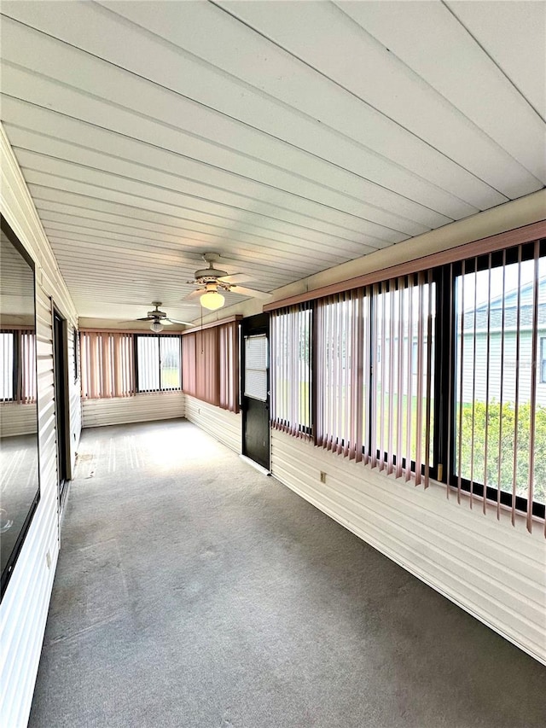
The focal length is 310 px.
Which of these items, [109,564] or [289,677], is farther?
[109,564]

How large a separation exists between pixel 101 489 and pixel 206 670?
9.12 ft

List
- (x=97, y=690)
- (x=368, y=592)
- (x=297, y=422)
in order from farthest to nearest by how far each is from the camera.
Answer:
(x=297, y=422) > (x=368, y=592) > (x=97, y=690)

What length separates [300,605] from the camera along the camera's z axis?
2.05 m

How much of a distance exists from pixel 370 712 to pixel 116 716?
1.15m

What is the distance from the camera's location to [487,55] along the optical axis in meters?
0.91

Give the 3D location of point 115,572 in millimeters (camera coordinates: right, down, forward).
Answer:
(-1175, 1554, 2336)

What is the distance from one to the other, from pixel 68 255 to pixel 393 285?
8.91 ft

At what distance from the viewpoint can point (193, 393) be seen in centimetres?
737

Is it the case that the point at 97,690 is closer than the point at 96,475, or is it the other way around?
the point at 97,690

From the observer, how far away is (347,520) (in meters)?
2.97

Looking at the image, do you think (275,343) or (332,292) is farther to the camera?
(275,343)

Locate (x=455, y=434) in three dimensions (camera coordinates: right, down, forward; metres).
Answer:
(1.20, 0.47, 2.06)

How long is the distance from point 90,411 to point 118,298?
368cm

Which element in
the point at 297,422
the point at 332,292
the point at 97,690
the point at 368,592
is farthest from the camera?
the point at 297,422

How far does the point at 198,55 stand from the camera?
0.90 metres

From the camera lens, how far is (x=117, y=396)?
289 inches

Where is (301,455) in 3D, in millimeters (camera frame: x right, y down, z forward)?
(333, 1064, 3646)

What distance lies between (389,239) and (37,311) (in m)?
2.42

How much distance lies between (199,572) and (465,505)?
1937 millimetres

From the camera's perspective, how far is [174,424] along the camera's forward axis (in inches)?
291

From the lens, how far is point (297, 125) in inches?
47.0

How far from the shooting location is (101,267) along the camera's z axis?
3.04 m
